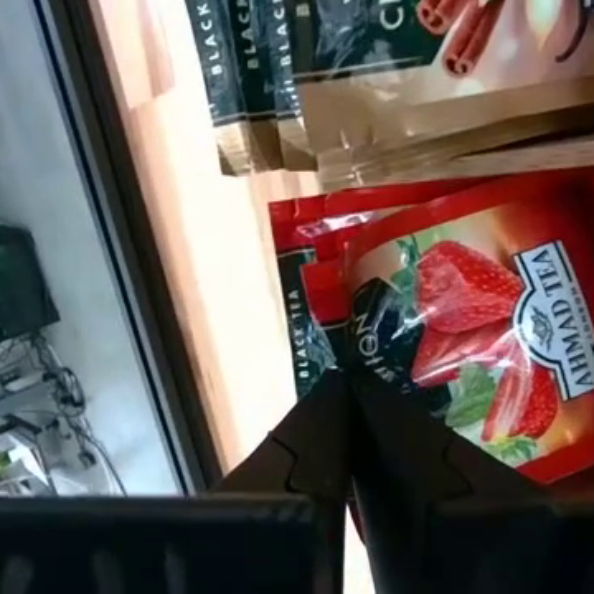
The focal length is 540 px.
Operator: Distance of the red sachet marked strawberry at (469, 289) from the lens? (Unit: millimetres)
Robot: around 108 millimetres
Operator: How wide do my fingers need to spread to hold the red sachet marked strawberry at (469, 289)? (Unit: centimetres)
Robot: around 2.1 centimetres
